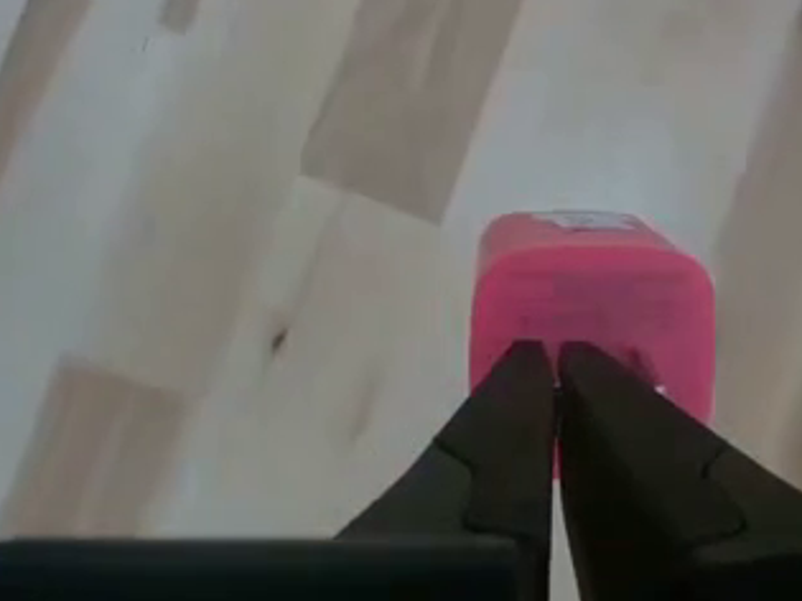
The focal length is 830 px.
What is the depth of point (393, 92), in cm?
25.3
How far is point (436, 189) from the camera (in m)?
0.255
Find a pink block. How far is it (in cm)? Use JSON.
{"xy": [586, 278], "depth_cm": 11.3}
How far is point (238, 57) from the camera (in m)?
0.245
